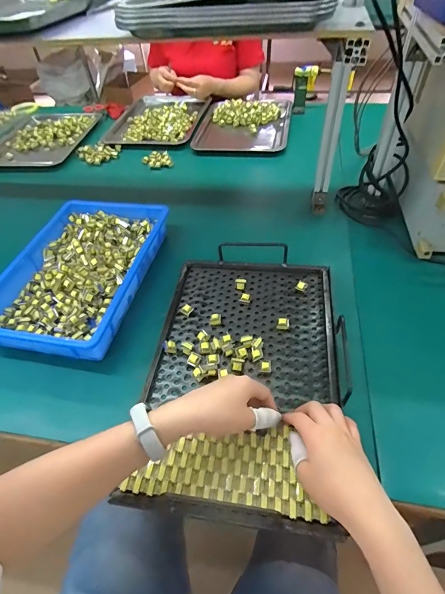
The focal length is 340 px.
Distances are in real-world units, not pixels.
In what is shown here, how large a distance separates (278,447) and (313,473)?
8.0cm

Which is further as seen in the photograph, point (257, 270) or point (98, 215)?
point (98, 215)

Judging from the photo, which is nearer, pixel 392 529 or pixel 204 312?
pixel 392 529

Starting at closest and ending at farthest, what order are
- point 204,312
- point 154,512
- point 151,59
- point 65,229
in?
point 154,512 → point 204,312 → point 65,229 → point 151,59

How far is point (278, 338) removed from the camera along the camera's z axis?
0.551 m

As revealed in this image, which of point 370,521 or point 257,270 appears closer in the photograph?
point 370,521

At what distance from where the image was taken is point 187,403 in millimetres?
369

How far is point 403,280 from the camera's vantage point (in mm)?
616

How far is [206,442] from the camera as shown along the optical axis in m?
0.434

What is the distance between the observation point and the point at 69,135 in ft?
3.574

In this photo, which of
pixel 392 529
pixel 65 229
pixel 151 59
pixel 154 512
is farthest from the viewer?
pixel 151 59

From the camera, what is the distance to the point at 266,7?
1.389 feet

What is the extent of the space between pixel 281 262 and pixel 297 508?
401mm

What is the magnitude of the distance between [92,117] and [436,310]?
3.887 ft

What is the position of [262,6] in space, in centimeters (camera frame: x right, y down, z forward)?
(5.0, -35.9, 42.2)

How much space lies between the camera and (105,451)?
34.3 centimetres

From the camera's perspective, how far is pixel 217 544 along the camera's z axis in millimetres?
769

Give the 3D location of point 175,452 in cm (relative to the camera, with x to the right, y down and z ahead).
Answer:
(-5.9, 19.6, 43.1)

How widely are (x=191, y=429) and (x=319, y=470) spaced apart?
0.137 metres

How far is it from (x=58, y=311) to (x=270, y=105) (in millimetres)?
932

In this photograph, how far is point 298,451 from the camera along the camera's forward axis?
1.271 feet

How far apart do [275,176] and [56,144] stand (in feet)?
2.299

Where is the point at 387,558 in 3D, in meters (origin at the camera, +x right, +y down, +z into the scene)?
(0.144, 0.228, 0.297)
